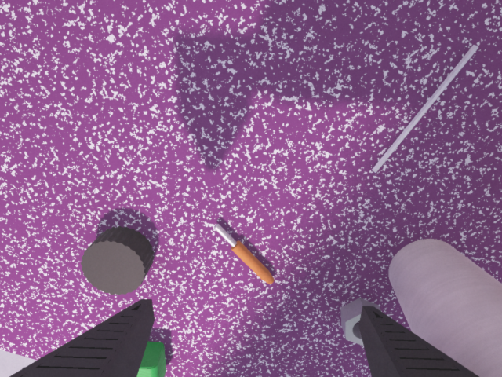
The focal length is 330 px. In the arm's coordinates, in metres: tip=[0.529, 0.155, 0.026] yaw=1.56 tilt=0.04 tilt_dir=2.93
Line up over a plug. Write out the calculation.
Plug: pixel (246, 256)
Going straight down, the gripper lands at: (257, 238)
Error right in the picture ~ -0.007 m
Error up in the picture ~ -0.009 m
Picture right, in the arm's axes = (cos(yaw), sin(yaw)) = (cos(1.56), sin(1.56)) = (0.011, 1.000)
Picture up, in the arm's axes = (-sin(yaw), cos(yaw)) = (-1.000, 0.011)
Move = error right * picture right + error up * picture up = -0.007 * (0.011, 1.000) + (-0.009) * (-1.000, 0.011) = (0.009, -0.007) m
Target = tip + move = (0.529, 0.155) + (0.009, -0.007) = (0.538, 0.148) m
Length of the move = sqrt(0.009**2 + (-0.007)**2) = 0.011 m
Lined up to begin with (within 0.02 m)? 0.011 < 0.02, so yes
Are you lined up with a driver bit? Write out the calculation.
Driver bit: pixel (426, 107)
Going straight down, the gripper lands at: (257, 238)
Error right in the picture ~ 0.088 m
Error up in the picture ~ 0.084 m
Picture right, in the arm's axes = (cos(yaw), sin(yaw)) = (cos(1.56), sin(1.56)) = (0.011, 1.000)
Picture up, in the arm's axes = (-sin(yaw), cos(yaw)) = (-1.000, 0.011)
Move = error right * picture right + error up * picture up = 0.088 * (0.011, 1.000) + 0.084 * (-1.000, 0.011) = (-0.083, 0.089) m
Target = tip + move = (0.529, 0.155) + (-0.083, 0.089) = (0.446, 0.244) m
Length of the move = sqrt((-0.083)**2 + 0.089**2) = 0.122 m
Lined up (within 0.02 m)? 0.122 >= 0.02, so no
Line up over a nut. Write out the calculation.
Nut: pixel (353, 316)
Going straight down, the gripper lands at: (257, 238)
Error right in the picture ~ 0.064 m
Error up in the picture ~ -0.049 m
Picture right, in the arm's axes = (cos(yaw), sin(yaw)) = (cos(1.56), sin(1.56)) = (0.011, 1.000)
Picture up, in the arm's axes = (-sin(yaw), cos(yaw)) = (-1.000, 0.011)
Move = error right * picture right + error up * picture up = 0.064 * (0.011, 1.000) + (-0.049) * (-1.000, 0.011) = (0.050, 0.063) m
Target = tip + move = (0.529, 0.155) + (0.050, 0.063) = (0.579, 0.218) m
Length of the move = sqrt(0.050**2 + 0.063**2) = 0.080 m
Lined up to begin with (within 0.02 m)? 0.080 >= 0.02, so no
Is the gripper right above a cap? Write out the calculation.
Cap: pixel (118, 261)
Going straight down, the gripper lands at: (257, 238)
Error right in the picture ~ -0.083 m
Error up in the picture ~ -0.007 m
Picture right, in the arm's axes = (cos(yaw), sin(yaw)) = (cos(1.56), sin(1.56)) = (0.011, 1.000)
Picture up, in the arm's axes = (-sin(yaw), cos(yaw)) = (-1.000, 0.011)
Move = error right * picture right + error up * picture up = -0.083 * (0.011, 1.000) + (-0.007) * (-1.000, 0.011) = (0.006, -0.083) m
Target = tip + move = (0.529, 0.155) + (0.006, -0.083) = (0.535, 0.072) m
Length of the move = sqrt(0.006**2 + (-0.083)**2) = 0.083 m
Lined up (within 0.02 m)? 0.083 >= 0.02, so no
